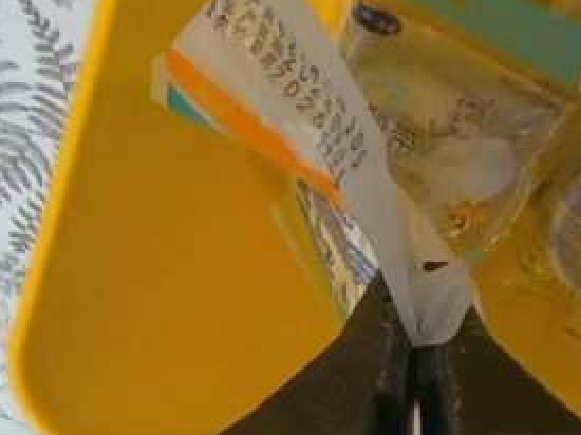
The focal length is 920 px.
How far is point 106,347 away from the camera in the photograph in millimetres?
214

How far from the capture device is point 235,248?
0.867ft

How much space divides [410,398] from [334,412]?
0.01m

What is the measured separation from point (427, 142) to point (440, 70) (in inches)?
0.79

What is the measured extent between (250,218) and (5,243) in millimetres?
114

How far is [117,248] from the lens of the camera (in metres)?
0.21

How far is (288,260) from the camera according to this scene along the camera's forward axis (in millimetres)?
274

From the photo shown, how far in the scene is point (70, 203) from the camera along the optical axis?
0.579 ft

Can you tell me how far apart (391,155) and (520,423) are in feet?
0.58

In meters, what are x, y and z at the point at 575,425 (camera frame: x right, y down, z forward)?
(0.024, 0.018, 0.077)

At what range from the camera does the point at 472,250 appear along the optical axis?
261 millimetres

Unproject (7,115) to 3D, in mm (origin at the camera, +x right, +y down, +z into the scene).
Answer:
(-94, -35, 322)

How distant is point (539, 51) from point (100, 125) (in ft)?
0.37

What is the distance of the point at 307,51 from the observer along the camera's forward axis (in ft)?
0.42

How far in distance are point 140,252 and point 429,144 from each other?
0.272 feet

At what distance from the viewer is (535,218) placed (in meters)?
0.26

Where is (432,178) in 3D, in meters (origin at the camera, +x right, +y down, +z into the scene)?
(0.040, -0.011, 0.252)

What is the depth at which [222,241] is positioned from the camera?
260mm
